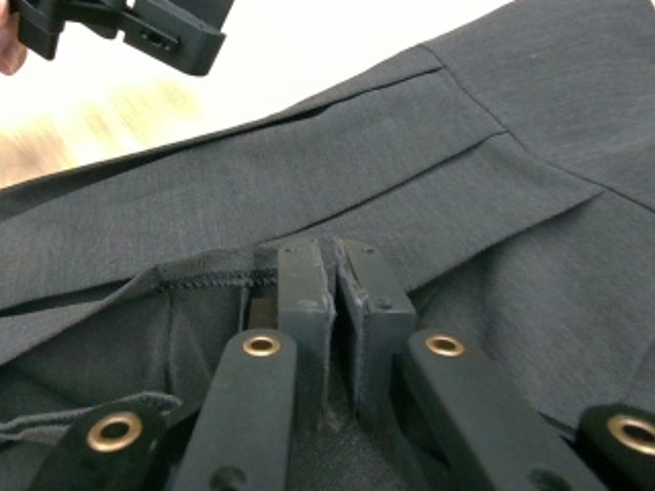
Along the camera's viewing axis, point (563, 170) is 8 inches out.
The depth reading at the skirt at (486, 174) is 8 inches.
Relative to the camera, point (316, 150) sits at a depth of 9 inches.
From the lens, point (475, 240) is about 7 inches away.
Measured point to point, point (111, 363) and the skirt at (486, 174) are 7 inches apart.
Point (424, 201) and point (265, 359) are 6 inches apart.
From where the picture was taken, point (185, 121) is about 11 inches away.
